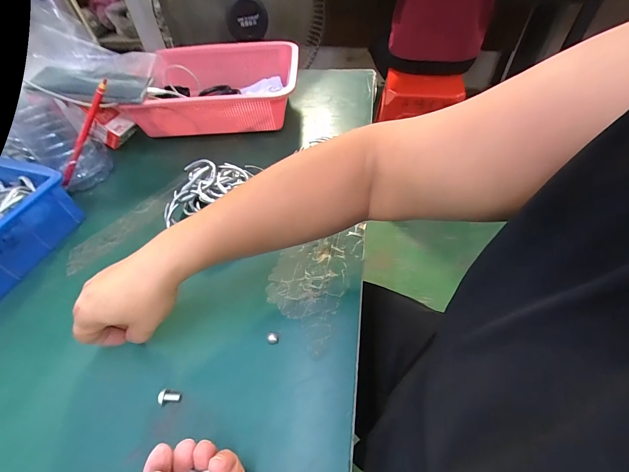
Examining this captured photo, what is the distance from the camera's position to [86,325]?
10.20 inches

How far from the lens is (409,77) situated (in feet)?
3.654

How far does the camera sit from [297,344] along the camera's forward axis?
306 mm

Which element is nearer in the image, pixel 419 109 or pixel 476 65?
pixel 419 109

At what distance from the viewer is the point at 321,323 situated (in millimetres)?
317

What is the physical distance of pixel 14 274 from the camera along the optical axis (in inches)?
14.49

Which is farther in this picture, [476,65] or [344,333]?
[476,65]

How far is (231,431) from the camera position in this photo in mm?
261

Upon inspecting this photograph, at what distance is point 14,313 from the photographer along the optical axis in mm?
348

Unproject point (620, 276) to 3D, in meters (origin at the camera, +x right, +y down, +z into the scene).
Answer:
(0.132, 0.018, 0.136)

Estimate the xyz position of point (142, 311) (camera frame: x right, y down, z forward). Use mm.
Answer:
(-143, 63, 261)

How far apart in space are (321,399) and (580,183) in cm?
24.1

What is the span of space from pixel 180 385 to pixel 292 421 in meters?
0.108

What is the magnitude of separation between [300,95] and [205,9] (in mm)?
413

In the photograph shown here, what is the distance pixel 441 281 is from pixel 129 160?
1034 mm

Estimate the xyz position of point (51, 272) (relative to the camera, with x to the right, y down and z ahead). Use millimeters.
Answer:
(-320, 45, 381)

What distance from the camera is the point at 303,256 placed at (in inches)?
14.65

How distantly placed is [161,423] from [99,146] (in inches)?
17.12

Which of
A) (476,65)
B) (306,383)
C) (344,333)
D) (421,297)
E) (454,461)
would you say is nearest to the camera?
(454,461)

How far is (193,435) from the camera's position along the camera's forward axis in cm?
26.1

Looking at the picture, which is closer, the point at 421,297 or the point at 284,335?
the point at 284,335

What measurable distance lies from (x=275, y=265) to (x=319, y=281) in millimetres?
58

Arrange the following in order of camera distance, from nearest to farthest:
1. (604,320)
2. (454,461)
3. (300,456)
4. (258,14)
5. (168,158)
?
(604,320) → (454,461) → (300,456) → (168,158) → (258,14)
